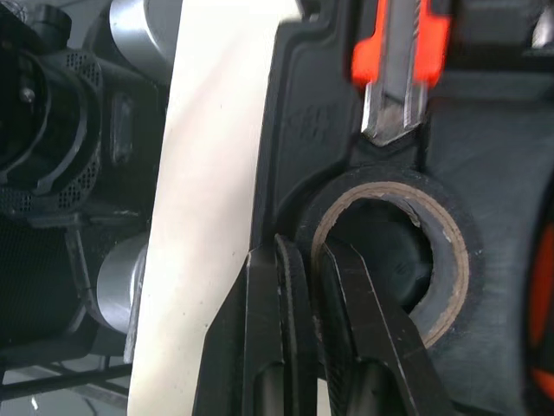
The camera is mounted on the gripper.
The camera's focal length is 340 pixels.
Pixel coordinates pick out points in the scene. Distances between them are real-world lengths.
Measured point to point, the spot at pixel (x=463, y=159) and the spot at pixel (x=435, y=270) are 32 mm apart.
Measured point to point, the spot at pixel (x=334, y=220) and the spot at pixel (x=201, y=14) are 128 mm apart.
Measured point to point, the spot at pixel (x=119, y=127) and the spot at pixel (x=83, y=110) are 25 mm apart.
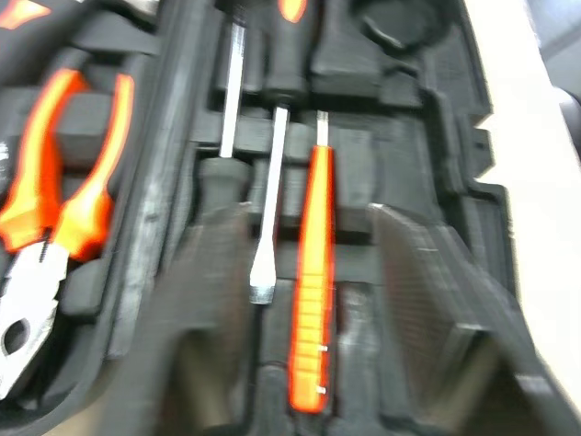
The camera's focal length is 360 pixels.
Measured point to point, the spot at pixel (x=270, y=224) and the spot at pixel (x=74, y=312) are 84 mm apart.
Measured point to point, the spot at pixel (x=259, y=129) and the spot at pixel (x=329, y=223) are 55 mm apart.
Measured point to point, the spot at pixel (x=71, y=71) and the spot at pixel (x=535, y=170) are 251 mm apart.
